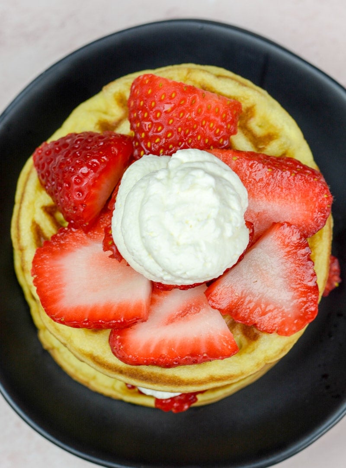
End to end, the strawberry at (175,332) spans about 3.4 cm.
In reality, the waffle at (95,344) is 10.4 cm wide.
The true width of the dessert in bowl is 10.0 cm.
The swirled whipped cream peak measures 3.5 cm across.
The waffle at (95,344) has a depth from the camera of 20.4 cm.
